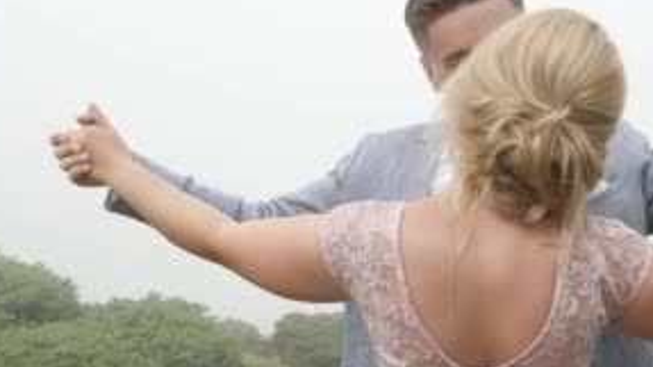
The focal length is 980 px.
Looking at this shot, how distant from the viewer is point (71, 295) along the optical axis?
8655 millimetres

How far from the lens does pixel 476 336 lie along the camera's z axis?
73.2 inches

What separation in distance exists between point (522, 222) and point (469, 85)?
277 millimetres

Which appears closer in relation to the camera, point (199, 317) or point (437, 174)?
point (437, 174)

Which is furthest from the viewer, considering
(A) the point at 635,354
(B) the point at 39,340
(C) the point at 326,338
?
(C) the point at 326,338

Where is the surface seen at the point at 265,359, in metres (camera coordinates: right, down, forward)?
(-0.55, 1.57, 8.72)

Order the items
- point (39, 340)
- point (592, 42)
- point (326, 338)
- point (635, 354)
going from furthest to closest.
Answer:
point (326, 338) → point (39, 340) → point (635, 354) → point (592, 42)

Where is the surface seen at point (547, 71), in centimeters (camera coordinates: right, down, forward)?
(38, -19, 168)

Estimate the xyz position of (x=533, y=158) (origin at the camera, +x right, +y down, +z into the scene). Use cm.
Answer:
(35, -4, 166)

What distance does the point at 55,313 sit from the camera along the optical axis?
8.36 meters

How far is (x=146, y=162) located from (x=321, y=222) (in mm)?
738

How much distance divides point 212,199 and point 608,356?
1119mm

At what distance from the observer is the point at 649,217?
258 cm

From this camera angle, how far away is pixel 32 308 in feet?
27.1

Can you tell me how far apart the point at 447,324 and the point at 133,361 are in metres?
5.44

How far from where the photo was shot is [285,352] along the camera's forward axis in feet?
30.0

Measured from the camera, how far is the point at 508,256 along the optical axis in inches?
71.0

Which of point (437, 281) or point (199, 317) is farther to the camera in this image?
point (199, 317)

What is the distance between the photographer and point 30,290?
8.27m

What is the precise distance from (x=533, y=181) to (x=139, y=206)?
0.93 meters

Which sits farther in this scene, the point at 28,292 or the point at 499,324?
the point at 28,292

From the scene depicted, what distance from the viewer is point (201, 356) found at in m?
7.45

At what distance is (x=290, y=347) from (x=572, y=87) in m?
7.73
